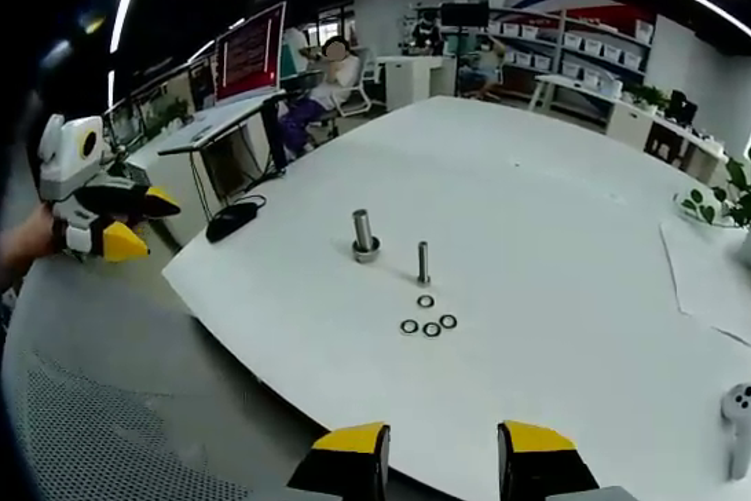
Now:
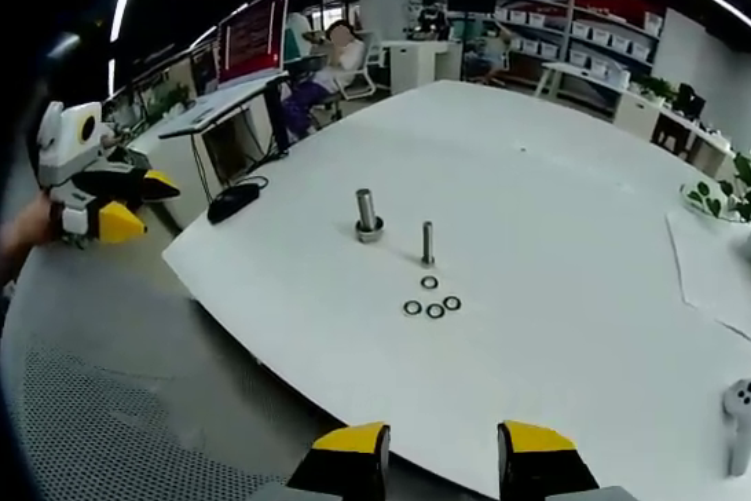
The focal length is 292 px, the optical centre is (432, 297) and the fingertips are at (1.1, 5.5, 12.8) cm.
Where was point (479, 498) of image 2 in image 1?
out of view
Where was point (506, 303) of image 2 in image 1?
[501, 319]
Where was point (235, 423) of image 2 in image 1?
[236, 439]
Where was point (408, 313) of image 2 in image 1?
[405, 331]
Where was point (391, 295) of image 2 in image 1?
[387, 314]
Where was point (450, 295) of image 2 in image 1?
[446, 313]
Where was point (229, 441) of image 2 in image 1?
[229, 457]
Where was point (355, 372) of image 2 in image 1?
[353, 390]
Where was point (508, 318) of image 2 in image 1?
[503, 334]
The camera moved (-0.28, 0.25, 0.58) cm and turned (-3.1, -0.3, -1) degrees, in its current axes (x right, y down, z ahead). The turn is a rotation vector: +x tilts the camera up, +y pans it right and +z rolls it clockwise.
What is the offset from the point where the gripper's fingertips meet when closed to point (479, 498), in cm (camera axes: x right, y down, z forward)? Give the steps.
In image 1: out of view, so can't triangulate
Depth ~ 19.4 cm
Right of the camera ~ 3.8 cm
Down from the camera ~ 16.4 cm
Offset = (right, down, depth) - fingertips = (3.8, 16.4, 19.4) - (1.1, 5.5, 12.8) = (2.7, 10.9, 6.6) cm
Would closing now pinch that exact spot? no
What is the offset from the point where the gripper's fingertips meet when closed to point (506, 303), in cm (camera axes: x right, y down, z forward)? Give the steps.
In image 1: (501, 319)
Lens distortion: small
Without the rotation = (501, 319) rotated by (3.1, 0.3, 1) degrees = (502, 304)
Parallax in x = 502 - 506 = -4 px, too small to triangulate
Depth ~ 30.6 cm
Right of the camera ~ 8.0 cm
Down from the camera ~ 0.6 cm
Offset = (right, down, depth) - fingertips = (8.0, 0.6, 30.6) - (1.1, 5.5, 12.8) = (6.9, -4.9, 17.8) cm
Would closing now pinch that exact spot? no
